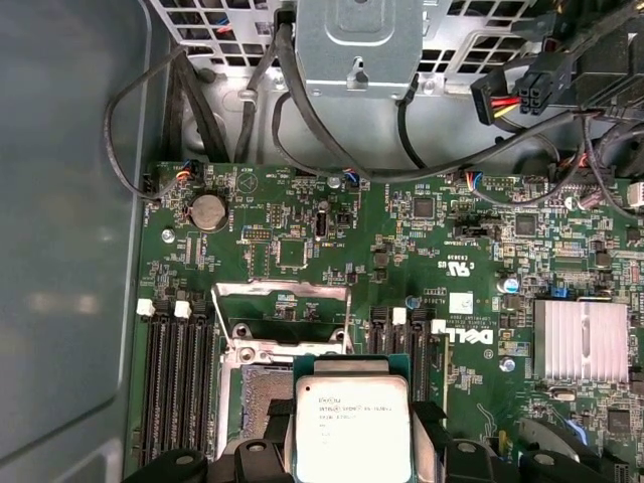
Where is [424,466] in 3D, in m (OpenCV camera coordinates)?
(0.032, 0.069, 0.124)

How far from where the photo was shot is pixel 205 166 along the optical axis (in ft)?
0.764

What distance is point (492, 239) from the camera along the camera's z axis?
0.737 ft

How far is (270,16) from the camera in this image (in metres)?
0.194

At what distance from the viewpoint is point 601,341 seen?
0.209 metres

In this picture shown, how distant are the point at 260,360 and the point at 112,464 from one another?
0.100 metres

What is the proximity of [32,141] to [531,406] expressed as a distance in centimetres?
26.8

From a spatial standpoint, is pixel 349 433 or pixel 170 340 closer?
pixel 349 433

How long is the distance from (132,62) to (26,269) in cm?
12.8

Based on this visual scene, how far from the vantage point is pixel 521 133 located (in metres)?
0.209

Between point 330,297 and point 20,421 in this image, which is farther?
point 330,297

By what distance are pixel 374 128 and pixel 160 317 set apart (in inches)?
6.51

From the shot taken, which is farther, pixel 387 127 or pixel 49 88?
pixel 387 127

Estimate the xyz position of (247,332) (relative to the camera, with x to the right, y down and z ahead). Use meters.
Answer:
(-0.042, 0.048, 0.223)

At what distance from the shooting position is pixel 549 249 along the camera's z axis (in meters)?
0.223

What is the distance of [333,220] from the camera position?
227mm

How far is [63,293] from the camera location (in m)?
0.170

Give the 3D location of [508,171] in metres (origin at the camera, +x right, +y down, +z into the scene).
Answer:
(0.113, -0.046, 0.240)

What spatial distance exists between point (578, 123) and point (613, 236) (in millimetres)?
70

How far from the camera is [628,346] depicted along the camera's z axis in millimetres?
218

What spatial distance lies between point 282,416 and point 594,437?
7.39 inches
